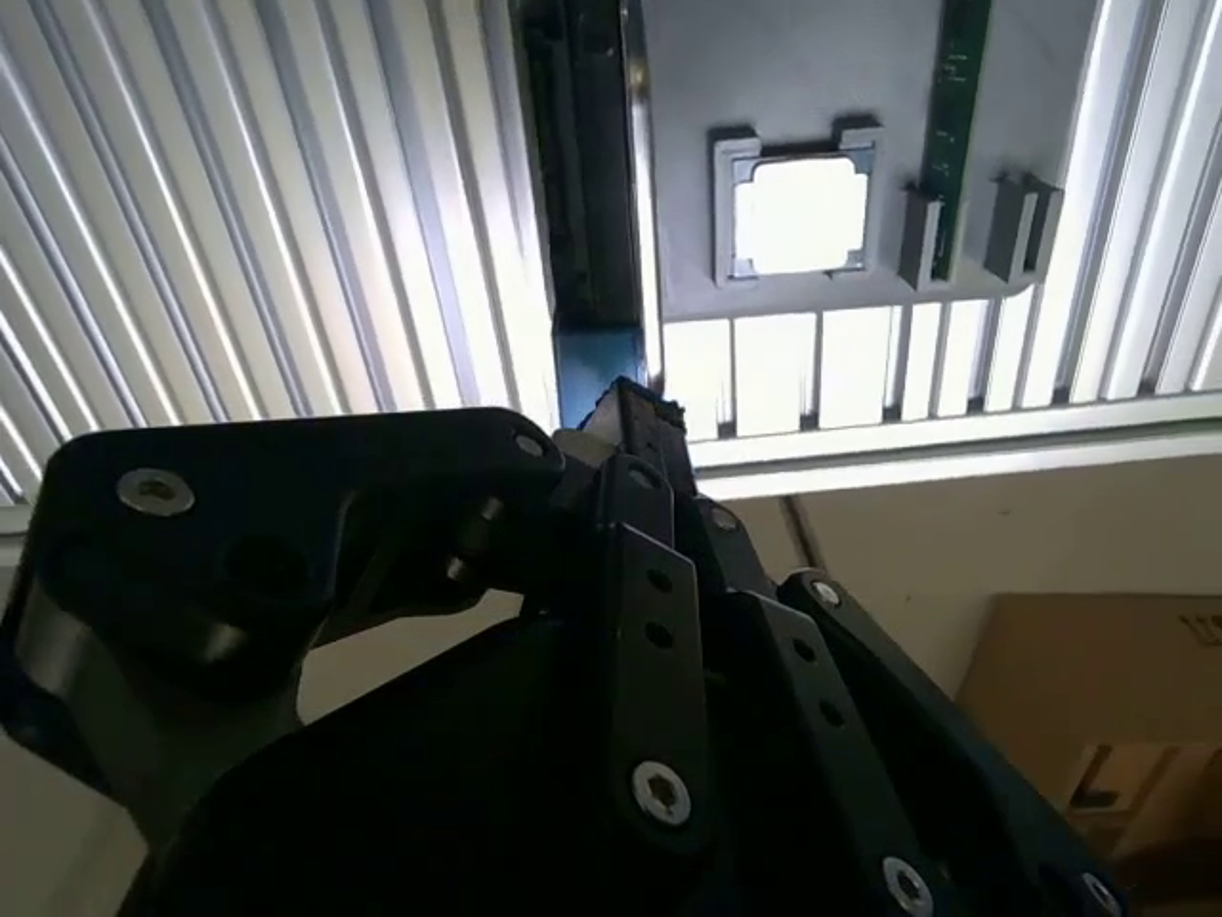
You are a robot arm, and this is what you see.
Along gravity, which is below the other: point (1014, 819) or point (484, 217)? point (484, 217)
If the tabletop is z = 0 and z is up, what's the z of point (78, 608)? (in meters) 0.269 m
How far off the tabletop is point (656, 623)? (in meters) 0.254 m
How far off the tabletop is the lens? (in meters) 0.314 m
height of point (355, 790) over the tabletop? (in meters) 0.278 m
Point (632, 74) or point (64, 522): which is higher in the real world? point (64, 522)
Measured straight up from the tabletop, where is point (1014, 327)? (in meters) 0.000 m
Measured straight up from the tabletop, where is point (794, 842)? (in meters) 0.274 m
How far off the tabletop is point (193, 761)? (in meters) 0.276 m
